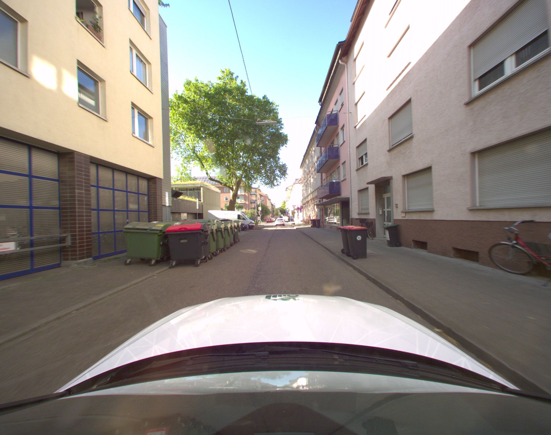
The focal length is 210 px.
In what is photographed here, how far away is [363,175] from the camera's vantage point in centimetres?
1213

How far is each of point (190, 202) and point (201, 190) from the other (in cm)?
527

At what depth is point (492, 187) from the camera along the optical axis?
501cm

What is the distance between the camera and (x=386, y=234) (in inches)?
343

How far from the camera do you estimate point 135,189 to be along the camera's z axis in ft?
36.6

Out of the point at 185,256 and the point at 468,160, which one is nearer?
the point at 468,160

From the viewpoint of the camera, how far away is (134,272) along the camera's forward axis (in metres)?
6.28

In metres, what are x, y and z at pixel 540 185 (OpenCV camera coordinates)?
(5.18, -0.60, 4.09)

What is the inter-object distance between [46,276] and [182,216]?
78.7 feet

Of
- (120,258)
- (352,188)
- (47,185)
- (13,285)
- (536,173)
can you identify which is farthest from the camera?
(352,188)

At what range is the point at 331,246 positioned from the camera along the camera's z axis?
9865mm

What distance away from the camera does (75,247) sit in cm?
669

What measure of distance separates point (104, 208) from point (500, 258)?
12.6m

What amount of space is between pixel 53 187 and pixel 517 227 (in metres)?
12.3

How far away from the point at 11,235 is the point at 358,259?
9.77 m

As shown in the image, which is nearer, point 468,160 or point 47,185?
point 468,160

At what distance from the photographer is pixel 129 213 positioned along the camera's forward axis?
9.62m

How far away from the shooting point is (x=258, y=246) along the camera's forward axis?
441 inches

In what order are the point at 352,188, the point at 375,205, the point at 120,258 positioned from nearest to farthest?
1. the point at 120,258
2. the point at 375,205
3. the point at 352,188

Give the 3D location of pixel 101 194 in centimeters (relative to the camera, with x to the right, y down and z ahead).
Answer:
(-701, -85, 813)

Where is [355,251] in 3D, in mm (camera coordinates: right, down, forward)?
(2564, 1165, 6916)

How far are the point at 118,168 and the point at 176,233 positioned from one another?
16.1ft

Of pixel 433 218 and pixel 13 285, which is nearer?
pixel 13 285
